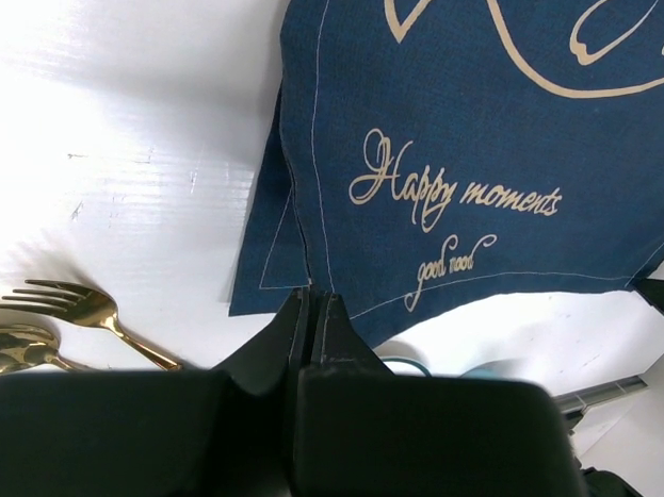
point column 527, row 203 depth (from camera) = 29.2 cm.
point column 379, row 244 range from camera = 25.3 cm.
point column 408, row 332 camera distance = 33.6 cm.
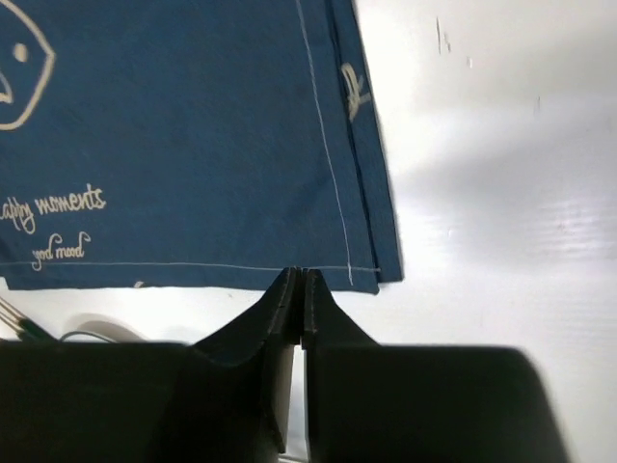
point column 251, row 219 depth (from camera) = 26.0 cm.
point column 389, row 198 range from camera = 21.7 cm.
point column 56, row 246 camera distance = 36.4 cm.
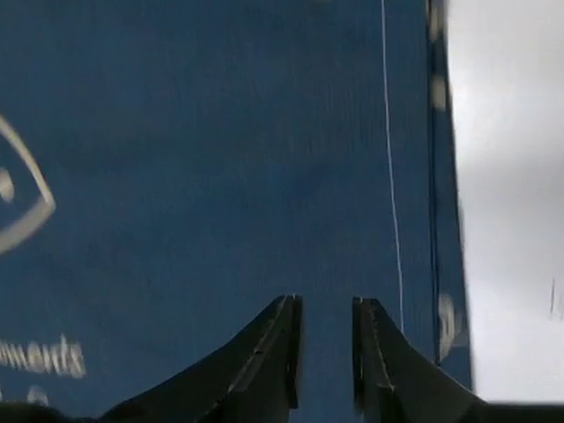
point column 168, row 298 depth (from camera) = 30.1 cm.
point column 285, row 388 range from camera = 13.8 cm.
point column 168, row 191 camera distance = 27.9 cm.
